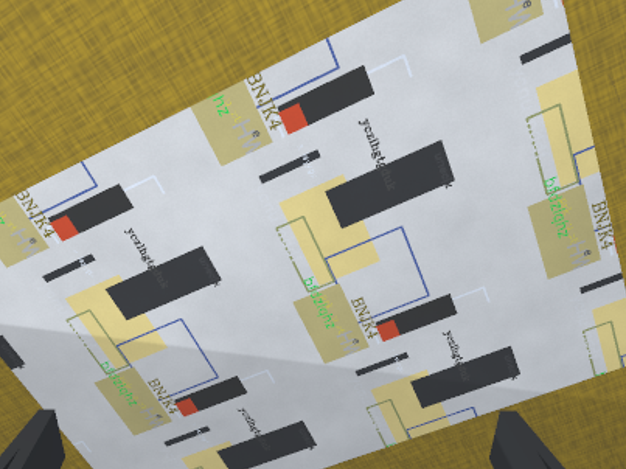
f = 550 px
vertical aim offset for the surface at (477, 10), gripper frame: 3 inches up
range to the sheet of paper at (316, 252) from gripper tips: 6 inches
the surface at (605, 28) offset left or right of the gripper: 5 inches right
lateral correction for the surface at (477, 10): right
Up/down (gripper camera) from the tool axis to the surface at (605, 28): up
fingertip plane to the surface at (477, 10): 6 inches
